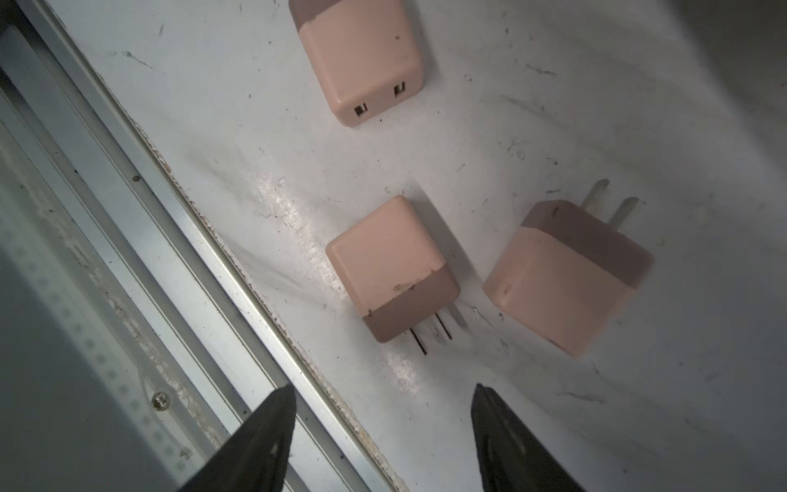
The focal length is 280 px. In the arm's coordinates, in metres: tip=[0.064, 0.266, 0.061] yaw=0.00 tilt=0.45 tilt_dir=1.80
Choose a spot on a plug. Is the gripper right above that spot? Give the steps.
Plug: pixel (356, 35)
Spot straight below the gripper: (396, 351)
Offset right in the picture ~ -0.013 m
Offset up in the picture ~ 0.124 m
Picture right, in the arm's axes = (cos(yaw), sin(yaw)) = (cos(0.00), sin(0.00)) = (1.000, 0.000)
Picture up, in the arm's axes = (-sin(yaw), cos(yaw)) = (0.000, 1.000)
Move = offset right * picture right + offset up * picture up = -0.013 * (1.000, 0.000) + 0.124 * (0.000, 1.000) = (-0.013, 0.124) m
Goal = tip + move = (0.064, 0.266) + (-0.013, 0.124) = (0.051, 0.390) m
Distance to move = sqrt((-0.013)**2 + 0.124**2) = 0.125 m
Lined up (within 0.02 m)? 0.125 >= 0.02, so no
